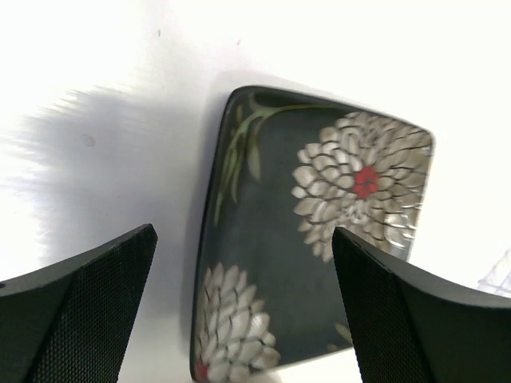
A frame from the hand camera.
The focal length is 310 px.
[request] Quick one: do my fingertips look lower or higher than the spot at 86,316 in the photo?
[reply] Higher.
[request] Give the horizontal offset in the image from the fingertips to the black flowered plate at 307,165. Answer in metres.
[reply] 0.043 metres to the right.
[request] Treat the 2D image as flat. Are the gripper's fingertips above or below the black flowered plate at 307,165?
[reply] Below.
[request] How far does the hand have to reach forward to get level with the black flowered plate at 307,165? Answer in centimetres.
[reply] 7.5 centimetres.
